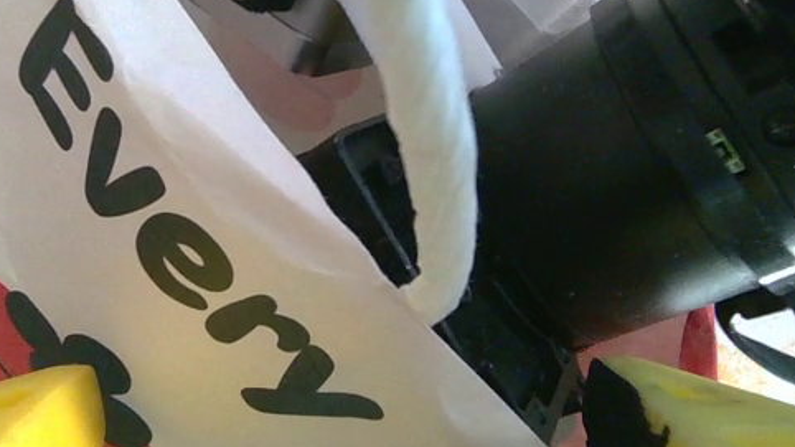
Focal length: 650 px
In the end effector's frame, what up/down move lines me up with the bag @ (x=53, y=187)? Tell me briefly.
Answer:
You'd move 3.0 centimeters up.
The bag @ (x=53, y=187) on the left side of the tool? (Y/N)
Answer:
Y
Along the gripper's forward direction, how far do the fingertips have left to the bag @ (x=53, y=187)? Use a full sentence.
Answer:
The approach-axis offset between the TCP and the bag @ (x=53, y=187) is 0.6 centimeters.
